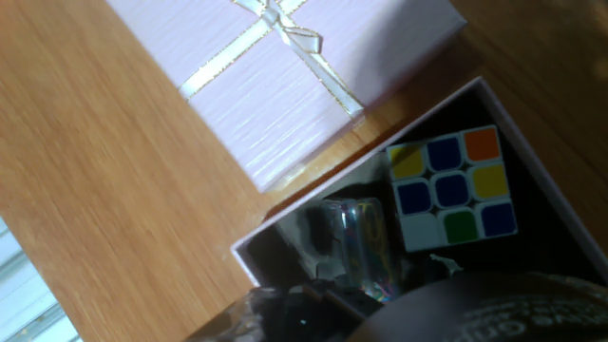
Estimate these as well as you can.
**Question:** What's the depth to point (199, 180)?
[1] 28.7 centimeters [2] 14.2 centimeters [3] 20.2 centimeters [4] 40.9 centimeters
**Answer:** 1

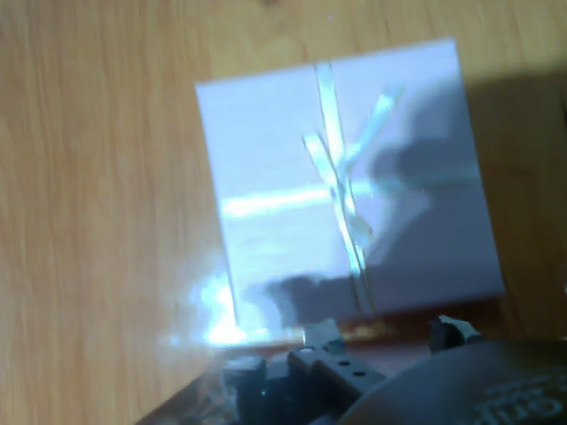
**Question:** What's the depth to the lid at (346, 188)?
[1] 29.9 centimeters [2] 14.4 centimeters
**Answer:** 1

